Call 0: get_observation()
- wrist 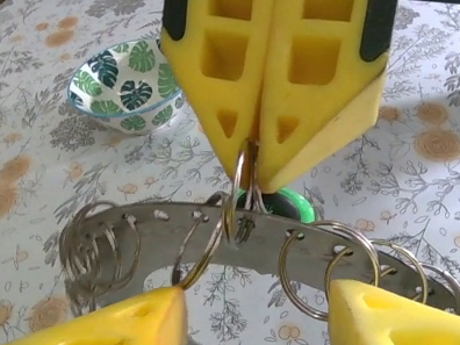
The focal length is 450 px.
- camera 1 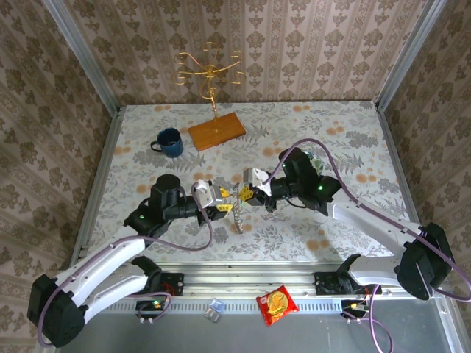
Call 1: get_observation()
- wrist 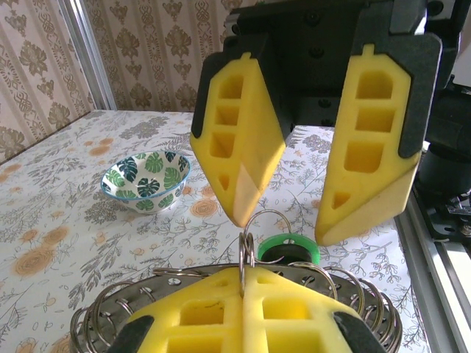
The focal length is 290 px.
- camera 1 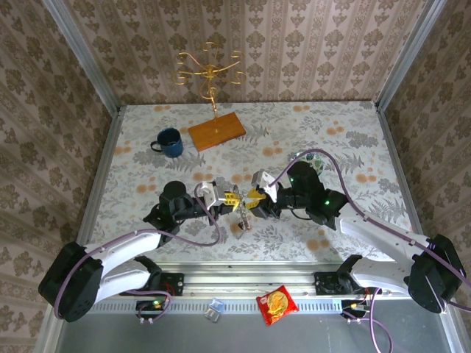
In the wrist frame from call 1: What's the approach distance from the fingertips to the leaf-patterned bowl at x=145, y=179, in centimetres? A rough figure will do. 33 cm
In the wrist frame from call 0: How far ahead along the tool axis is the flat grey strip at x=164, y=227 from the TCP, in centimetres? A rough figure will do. 2 cm
